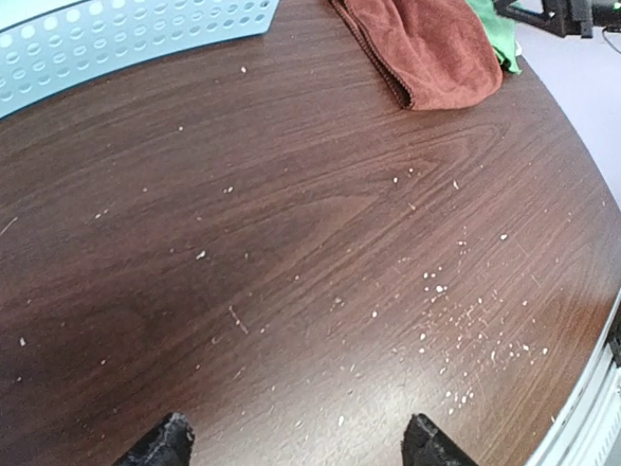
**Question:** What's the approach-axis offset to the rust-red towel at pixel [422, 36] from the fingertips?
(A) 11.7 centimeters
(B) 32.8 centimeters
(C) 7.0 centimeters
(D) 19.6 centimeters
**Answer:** (B)

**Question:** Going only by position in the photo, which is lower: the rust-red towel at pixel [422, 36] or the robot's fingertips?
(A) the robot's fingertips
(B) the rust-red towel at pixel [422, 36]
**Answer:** (A)

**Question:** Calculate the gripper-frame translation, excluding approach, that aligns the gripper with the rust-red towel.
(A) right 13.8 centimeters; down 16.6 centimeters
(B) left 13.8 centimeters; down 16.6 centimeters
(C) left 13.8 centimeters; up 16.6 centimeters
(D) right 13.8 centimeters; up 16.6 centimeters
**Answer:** (D)

